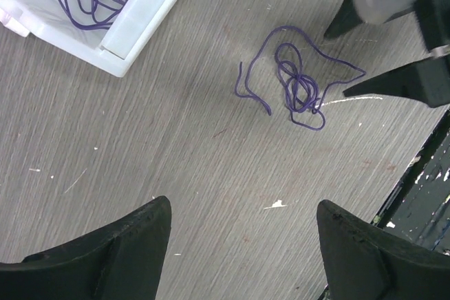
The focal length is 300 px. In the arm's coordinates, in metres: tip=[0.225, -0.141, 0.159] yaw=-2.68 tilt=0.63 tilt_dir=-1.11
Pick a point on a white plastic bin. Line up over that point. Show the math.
White plastic bin: pixel (109, 48)
Spot straight below the gripper: (245, 148)
Error right in the picture ≈ -0.102 m
Error up in the picture ≈ 0.087 m
Picture right, in the arm's axes = (cos(yaw), sin(yaw)) = (cos(-2.68), sin(-2.68)) = (-0.895, -0.445)
Picture up, in the arm's axes = (-sin(yaw), cos(yaw)) = (0.445, -0.895)
Move = error right × picture right + error up × picture up = -0.102 × (-0.895, -0.445) + 0.087 × (0.445, -0.895) = (0.130, -0.032) m
Goal = tip + move = (0.225, -0.141) + (0.130, -0.032) = (0.355, -0.173) m
Distance to move = √(0.130² + (-0.032)²) = 0.134 m
Lined up before the move (within 0.02 m)? 0.134 ≥ 0.02, so no
